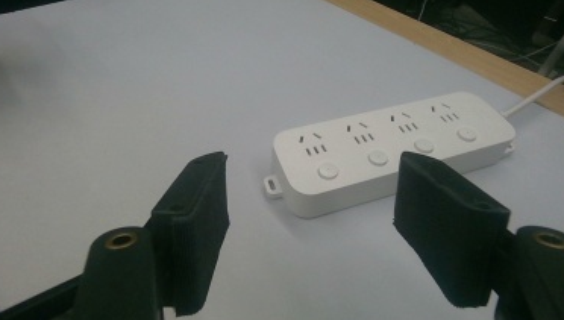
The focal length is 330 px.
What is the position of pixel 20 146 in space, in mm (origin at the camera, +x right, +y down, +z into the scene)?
(-234, -12, 288)

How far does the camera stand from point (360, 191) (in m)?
0.248

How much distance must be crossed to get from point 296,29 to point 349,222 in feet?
0.972

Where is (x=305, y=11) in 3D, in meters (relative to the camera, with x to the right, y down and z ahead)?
(0.034, -0.219, 0.481)

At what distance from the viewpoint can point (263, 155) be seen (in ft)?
0.964

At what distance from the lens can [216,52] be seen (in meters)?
0.400

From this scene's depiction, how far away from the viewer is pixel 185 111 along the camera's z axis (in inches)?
12.90

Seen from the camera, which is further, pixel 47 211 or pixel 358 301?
pixel 47 211

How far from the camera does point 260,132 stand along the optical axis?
0.312 metres

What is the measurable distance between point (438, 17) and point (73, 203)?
220.4 cm

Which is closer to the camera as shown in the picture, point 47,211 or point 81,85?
point 47,211

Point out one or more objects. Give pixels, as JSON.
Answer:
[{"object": "strip", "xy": [396, 150]}]

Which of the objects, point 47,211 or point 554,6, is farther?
point 554,6

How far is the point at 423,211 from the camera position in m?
0.088

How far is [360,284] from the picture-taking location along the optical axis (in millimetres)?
222

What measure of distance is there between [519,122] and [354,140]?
0.198m

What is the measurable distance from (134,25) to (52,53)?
0.352 feet

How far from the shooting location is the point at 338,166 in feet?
0.810
